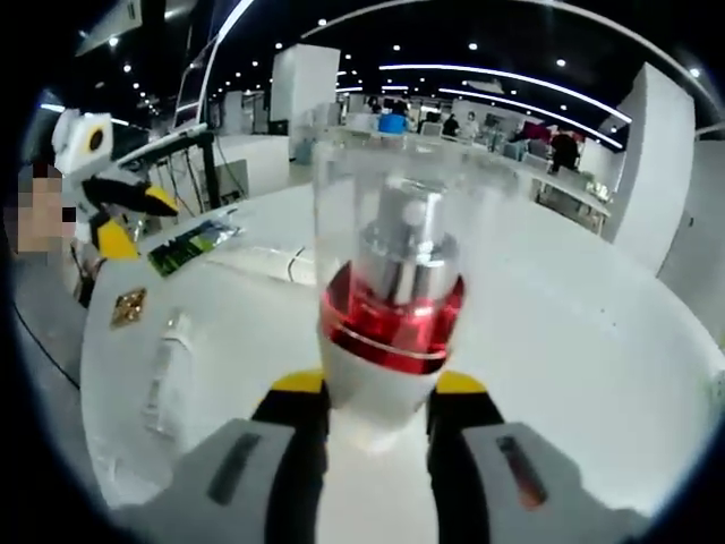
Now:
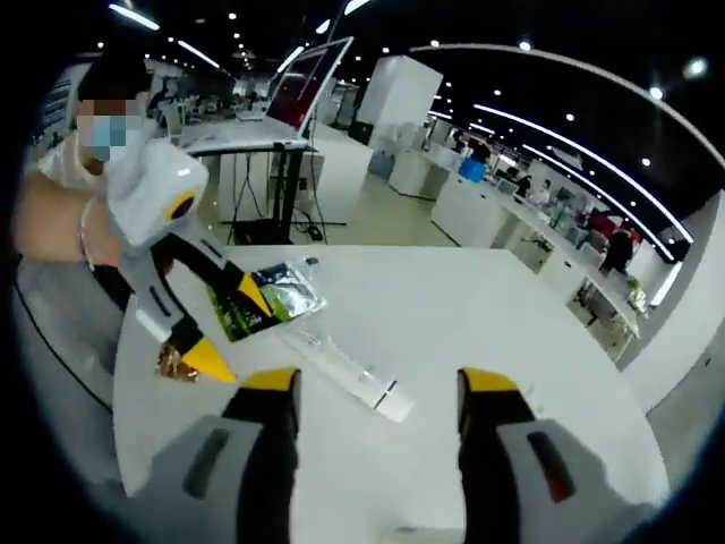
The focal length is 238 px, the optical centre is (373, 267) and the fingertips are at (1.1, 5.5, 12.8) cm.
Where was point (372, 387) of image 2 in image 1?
[280, 259]
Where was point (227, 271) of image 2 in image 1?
[138, 186]
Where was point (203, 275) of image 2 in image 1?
[125, 203]
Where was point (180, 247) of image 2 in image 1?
[105, 185]
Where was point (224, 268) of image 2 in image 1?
[136, 184]
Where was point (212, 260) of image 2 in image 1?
[126, 182]
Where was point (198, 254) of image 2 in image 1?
[117, 184]
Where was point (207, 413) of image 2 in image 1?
[147, 337]
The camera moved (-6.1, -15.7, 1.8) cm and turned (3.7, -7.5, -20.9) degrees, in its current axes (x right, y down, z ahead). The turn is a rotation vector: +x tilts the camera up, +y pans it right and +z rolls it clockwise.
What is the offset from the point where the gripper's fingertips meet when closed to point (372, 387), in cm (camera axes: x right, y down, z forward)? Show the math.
In image 1: (280, 259)
Lens distortion: too large to triangulate
Depth by eye ≈ 27.0 cm
Right of the camera ≈ 0.0 cm
Down from the camera ≈ 15.1 cm
From the fingertips = (right, down, depth) - fingertips = (0.0, 15.1, 27.0) - (1.1, 5.5, 12.8) = (-1.1, 9.6, 14.2) cm
Between the fingers? no
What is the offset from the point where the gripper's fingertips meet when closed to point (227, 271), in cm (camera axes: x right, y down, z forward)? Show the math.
In image 1: (138, 186)
Lens distortion: too large to triangulate
Depth by eye ≈ 18.8 cm
Right of the camera ≈ -13.3 cm
Down from the camera ≈ 0.4 cm
From the fingertips = (right, down, depth) - fingertips = (-13.3, 0.4, 18.8) - (1.1, 5.5, 12.8) = (-14.4, -5.1, 6.0) cm
Between the fingers? no
